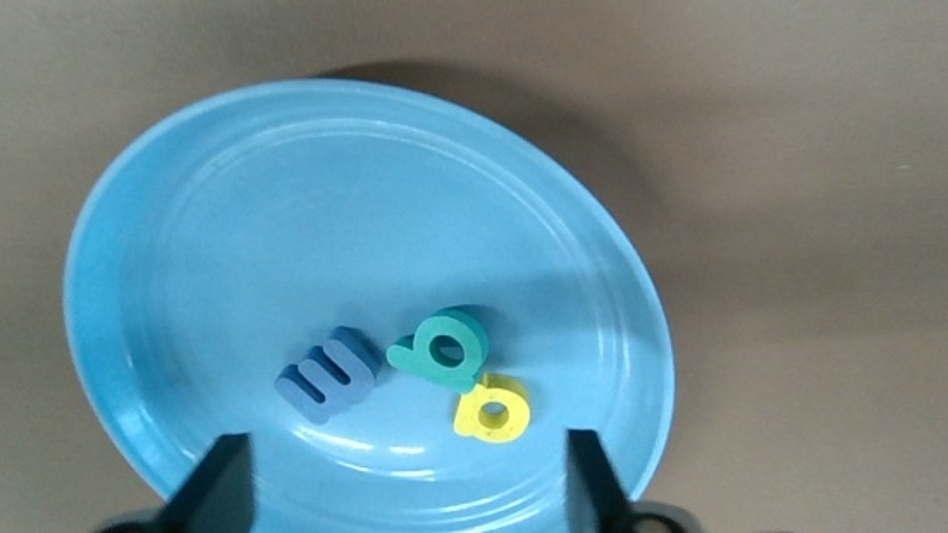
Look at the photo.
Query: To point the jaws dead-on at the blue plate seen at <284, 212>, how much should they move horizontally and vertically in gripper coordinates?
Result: left: 4.4 cm, up: 5.5 cm
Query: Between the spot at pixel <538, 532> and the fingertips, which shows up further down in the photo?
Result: the spot at pixel <538, 532>
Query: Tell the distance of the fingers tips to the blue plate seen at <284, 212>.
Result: 8.9 cm
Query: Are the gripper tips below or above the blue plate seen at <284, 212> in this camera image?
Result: below
